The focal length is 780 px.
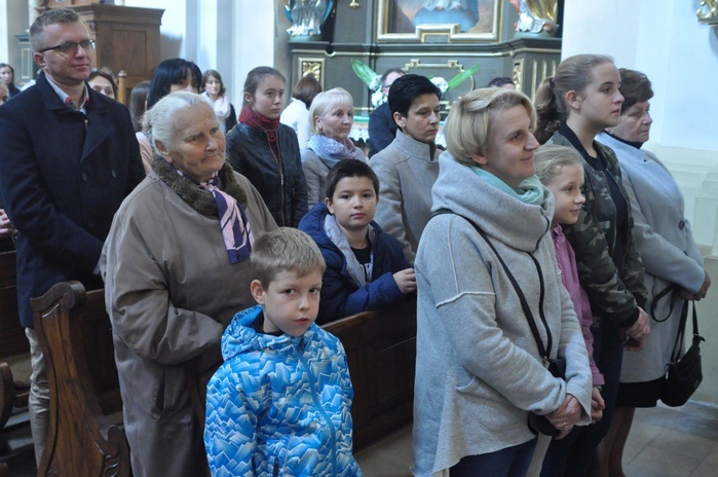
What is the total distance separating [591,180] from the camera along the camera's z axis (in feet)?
8.56

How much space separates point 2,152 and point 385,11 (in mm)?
7103

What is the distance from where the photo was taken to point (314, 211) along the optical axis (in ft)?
8.92

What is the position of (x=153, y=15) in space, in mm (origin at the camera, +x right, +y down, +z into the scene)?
(-2596, -2810, 9885)

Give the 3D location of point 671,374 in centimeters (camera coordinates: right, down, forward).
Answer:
(123, 53, 309)

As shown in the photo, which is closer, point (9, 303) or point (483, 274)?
point (483, 274)

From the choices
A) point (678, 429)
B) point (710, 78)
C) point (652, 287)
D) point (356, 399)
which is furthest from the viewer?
point (710, 78)

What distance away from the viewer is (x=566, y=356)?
7.00 feet

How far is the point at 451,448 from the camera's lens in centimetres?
197

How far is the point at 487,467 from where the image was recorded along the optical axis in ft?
6.63

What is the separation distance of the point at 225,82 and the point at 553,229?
26.1 feet

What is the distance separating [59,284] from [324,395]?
38.2 inches

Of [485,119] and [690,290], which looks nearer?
[485,119]

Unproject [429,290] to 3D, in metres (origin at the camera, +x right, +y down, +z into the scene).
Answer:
(0.19, 0.14, 2.06)

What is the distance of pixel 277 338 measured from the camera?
5.98 feet

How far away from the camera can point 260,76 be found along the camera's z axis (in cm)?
367

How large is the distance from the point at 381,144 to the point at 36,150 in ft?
6.93

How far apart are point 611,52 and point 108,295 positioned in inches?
166

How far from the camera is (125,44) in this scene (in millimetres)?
9821

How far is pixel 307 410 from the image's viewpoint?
1.83 metres

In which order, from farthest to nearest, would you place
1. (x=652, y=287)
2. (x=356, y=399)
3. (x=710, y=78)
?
(x=710, y=78), (x=652, y=287), (x=356, y=399)

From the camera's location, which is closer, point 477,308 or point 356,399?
point 477,308

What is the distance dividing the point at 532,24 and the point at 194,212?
6.14 metres
